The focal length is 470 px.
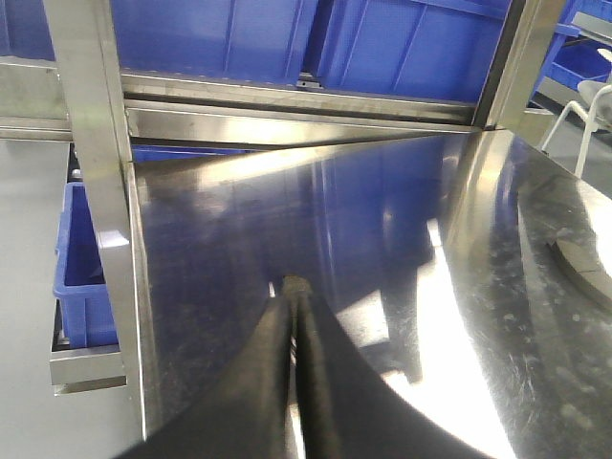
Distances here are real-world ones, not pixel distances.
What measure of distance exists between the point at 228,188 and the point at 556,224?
15.74 inches

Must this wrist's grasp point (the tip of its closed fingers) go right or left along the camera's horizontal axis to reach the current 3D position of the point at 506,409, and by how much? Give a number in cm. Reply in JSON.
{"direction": "right", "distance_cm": 15.9}

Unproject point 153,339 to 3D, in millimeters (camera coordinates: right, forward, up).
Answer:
(-116, 390, -109)

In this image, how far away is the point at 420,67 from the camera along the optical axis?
0.791m

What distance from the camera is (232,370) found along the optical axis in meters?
0.082

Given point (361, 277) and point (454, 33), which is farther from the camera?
point (454, 33)

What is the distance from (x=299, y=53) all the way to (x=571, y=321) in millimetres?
533

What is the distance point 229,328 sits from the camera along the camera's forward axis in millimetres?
403

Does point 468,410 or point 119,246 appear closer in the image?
point 468,410

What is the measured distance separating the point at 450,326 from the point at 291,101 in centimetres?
40.5

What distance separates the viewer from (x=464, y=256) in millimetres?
508

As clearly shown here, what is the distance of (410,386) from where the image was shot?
1.212ft

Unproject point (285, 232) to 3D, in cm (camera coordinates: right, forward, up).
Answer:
(-1.1, 51.7, -2.7)

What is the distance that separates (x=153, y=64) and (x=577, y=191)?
24.48 inches

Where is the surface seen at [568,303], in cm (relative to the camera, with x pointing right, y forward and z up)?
(26.6, 46.3, -9.3)

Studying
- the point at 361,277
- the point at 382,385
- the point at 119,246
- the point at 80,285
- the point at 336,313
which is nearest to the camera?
the point at 382,385

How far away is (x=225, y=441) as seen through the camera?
6.1 centimetres

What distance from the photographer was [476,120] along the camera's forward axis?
2.632 ft

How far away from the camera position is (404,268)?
19.05 inches

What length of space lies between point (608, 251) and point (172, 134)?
0.542m

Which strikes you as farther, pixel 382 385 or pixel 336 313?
pixel 336 313

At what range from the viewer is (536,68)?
0.742m

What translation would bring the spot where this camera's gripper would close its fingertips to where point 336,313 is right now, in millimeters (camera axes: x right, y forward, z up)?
(37, 305, -65)

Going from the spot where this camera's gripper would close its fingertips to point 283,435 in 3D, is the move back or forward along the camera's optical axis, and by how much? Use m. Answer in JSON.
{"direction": "back", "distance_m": 0.051}

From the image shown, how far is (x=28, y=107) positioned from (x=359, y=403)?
2.064 ft

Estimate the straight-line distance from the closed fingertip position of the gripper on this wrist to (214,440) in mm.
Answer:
60

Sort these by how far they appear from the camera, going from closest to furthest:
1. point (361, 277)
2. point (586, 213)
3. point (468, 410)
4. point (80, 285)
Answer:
point (468, 410)
point (361, 277)
point (586, 213)
point (80, 285)
